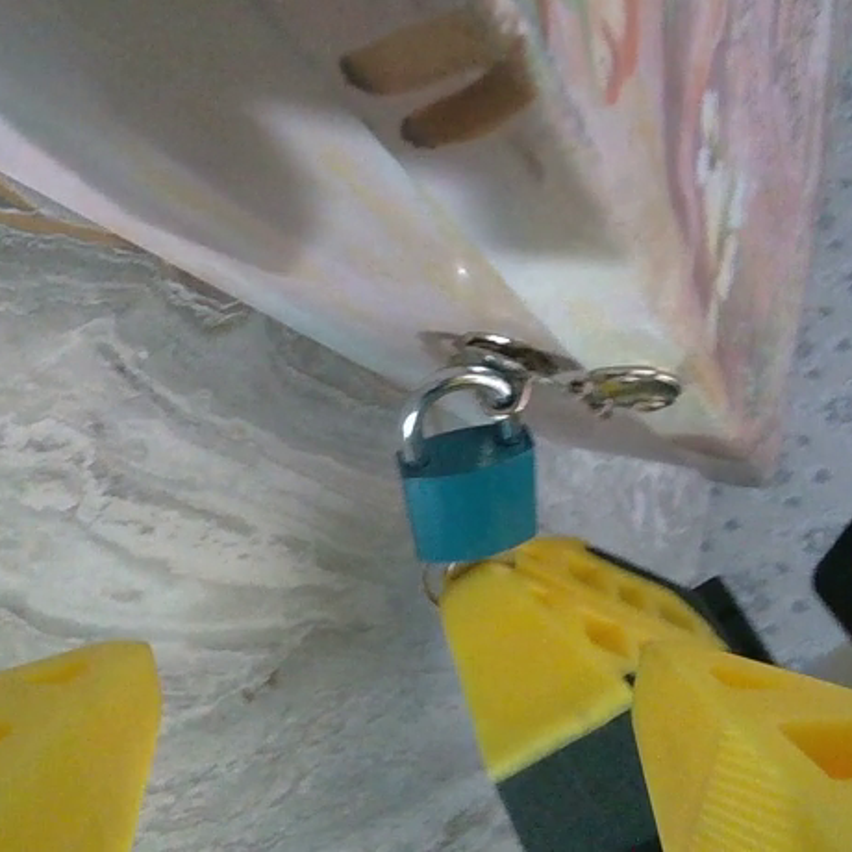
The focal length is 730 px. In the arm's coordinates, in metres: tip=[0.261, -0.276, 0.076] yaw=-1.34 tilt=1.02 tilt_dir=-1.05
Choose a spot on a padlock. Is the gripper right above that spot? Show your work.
Padlock: at (469, 489)
Spot straight below the gripper: (97, 572)
Error right in the image ≈ 0.038 m
Error up in the image ≈ 0.014 m
Image right, in the arm's axes = (cos(yaw), sin(yaw)) = (cos(-1.34), sin(-1.34)) = (0.229, -0.973)
Image up, in the arm's axes = (-sin(yaw), cos(yaw)) = (0.973, 0.229)
Move = error right × image right + error up × image up = 0.038 × (0.229, -0.973) + 0.014 × (0.973, 0.229) = (0.022, -0.034) m
New position = tip + move = (0.261, -0.276) + (0.022, -0.034) = (0.283, -0.310) m
Length of the move = √(0.022² + (-0.034)²) = 0.040 m
Lined up (within 0.02 m)? 0.040 ≥ 0.02, so no
